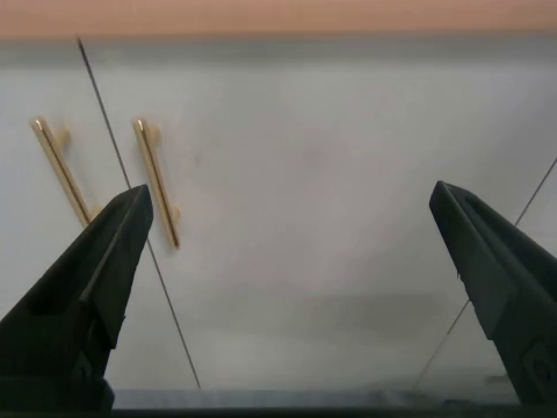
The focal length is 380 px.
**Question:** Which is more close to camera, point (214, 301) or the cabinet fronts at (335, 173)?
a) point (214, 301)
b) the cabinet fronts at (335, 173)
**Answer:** b)

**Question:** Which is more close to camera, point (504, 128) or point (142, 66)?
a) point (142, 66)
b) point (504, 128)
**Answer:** a)

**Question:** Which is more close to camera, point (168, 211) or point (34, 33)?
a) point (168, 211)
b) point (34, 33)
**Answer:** b)

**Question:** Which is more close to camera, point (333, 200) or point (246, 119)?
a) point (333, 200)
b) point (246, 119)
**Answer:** b)

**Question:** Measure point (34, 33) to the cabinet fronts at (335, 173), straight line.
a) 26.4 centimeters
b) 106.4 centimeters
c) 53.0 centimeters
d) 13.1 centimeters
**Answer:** a)

